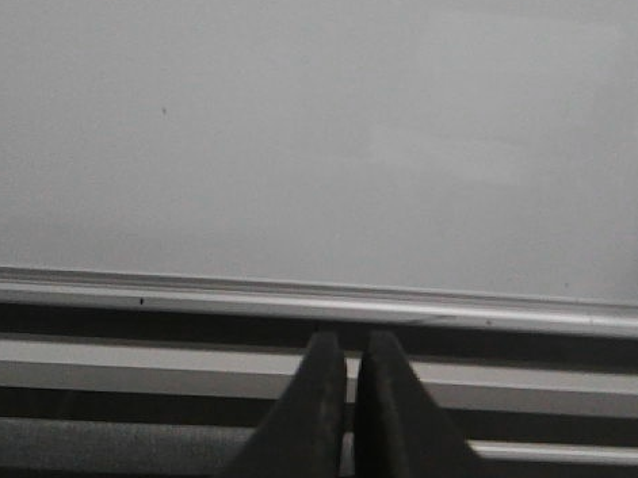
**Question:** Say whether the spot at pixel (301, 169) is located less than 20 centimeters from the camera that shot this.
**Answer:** No.

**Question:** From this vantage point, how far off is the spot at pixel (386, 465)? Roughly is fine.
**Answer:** Approximately 0.08 meters.

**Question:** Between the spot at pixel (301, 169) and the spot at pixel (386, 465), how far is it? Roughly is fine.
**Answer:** Approximately 0.21 meters.

